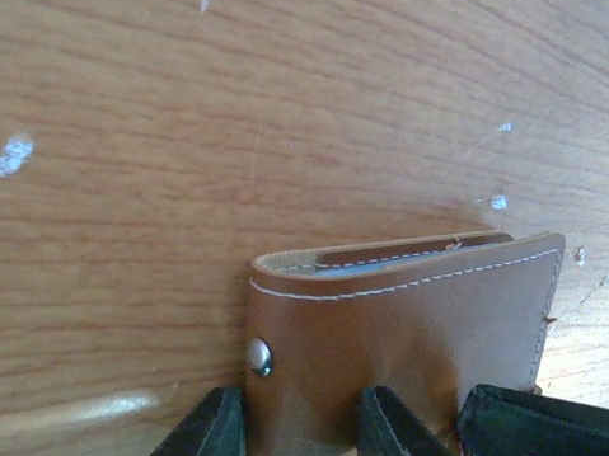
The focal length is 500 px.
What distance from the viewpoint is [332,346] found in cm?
8.3

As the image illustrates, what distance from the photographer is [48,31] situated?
6.2 cm

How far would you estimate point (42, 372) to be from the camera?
0.244ft

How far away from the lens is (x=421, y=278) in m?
0.091

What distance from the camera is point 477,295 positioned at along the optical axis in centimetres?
10.3

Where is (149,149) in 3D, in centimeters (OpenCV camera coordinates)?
(-2.3, -1.2, 7.3)

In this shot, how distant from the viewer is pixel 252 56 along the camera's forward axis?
0.077 metres

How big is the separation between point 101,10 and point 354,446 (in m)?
0.083

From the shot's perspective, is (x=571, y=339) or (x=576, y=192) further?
(x=571, y=339)

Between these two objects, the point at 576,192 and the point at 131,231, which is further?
the point at 576,192

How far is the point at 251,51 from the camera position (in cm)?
7.7

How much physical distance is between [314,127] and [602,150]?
0.308ft

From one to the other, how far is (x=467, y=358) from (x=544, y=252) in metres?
0.032

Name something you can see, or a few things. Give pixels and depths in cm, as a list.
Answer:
- snap stud (258,356): 8.3 cm

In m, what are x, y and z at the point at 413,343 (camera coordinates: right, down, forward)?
(0.021, 0.022, 0.095)

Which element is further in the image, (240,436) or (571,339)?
(571,339)

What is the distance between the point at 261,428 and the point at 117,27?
0.068m

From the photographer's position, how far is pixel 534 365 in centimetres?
12.7
